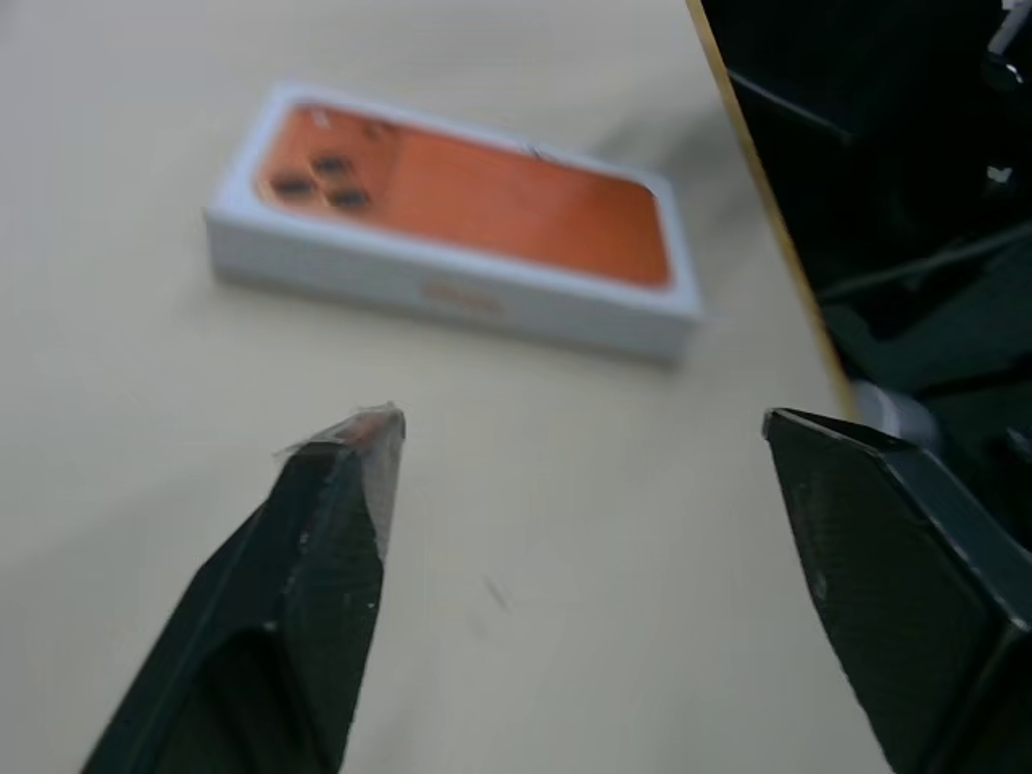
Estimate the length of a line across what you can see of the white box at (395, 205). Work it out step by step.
Actual size: about 17.1 cm
Edge pixels: (226, 172), (691, 264)
Apparent size = sqrt((691 - 226)^2 + (264 - 172)^2) = 474 px
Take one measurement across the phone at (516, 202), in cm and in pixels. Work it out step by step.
Actual size: about 15.0 cm
Edge pixels: (267, 152), (661, 231)
Apparent size = sqrt((661 - 267)^2 + (231 - 152)^2) = 402 px
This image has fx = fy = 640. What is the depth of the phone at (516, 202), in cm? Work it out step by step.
Depth = focal length * actual size / apparent size = 640 * 15.0 / 402 = 23.9 cm
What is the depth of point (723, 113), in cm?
39.3
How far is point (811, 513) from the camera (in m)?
0.087
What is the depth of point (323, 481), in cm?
7.1
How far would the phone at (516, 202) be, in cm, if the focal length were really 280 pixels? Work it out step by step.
Depth = focal length * actual size / apparent size = 280 * 15.0 / 402 = 10.4 cm
